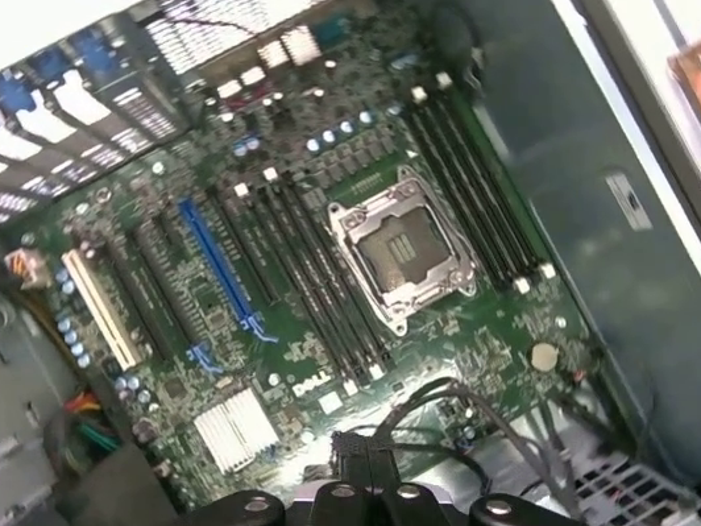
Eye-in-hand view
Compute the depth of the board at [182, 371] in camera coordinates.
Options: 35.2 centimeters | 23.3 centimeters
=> 35.2 centimeters
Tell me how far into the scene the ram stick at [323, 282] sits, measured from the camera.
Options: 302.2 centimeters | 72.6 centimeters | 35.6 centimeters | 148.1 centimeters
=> 35.6 centimeters
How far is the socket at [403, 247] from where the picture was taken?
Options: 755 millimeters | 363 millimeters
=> 363 millimeters
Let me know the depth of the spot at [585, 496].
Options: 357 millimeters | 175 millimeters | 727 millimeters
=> 357 millimeters
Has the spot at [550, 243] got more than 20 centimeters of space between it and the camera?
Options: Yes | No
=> Yes
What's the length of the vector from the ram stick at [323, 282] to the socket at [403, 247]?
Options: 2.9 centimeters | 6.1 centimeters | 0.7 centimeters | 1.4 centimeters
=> 6.1 centimeters
